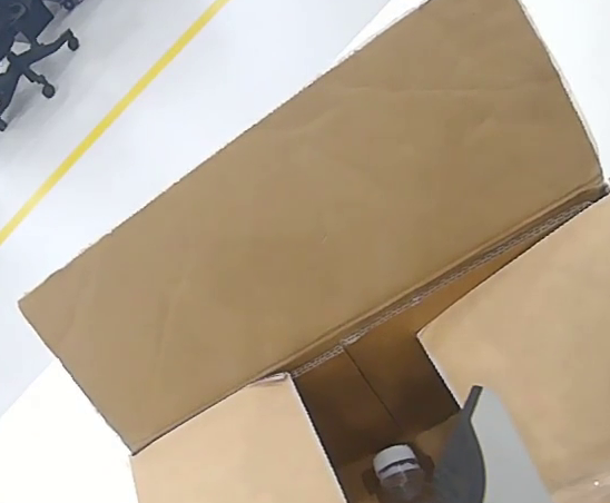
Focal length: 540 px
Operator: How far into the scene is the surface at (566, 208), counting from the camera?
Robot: 30.8 centimeters
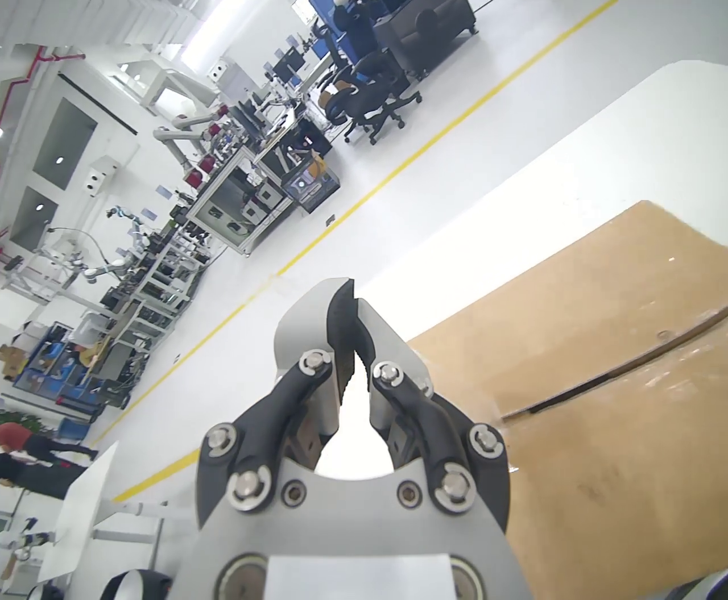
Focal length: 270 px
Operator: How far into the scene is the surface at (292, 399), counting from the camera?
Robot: 8.0 centimeters
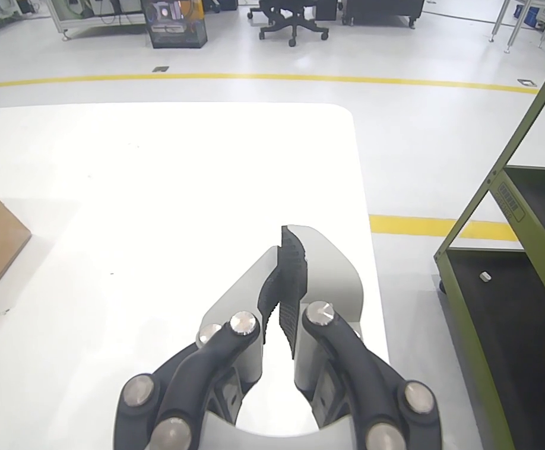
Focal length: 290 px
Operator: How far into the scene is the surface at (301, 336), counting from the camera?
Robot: 8.6 centimeters
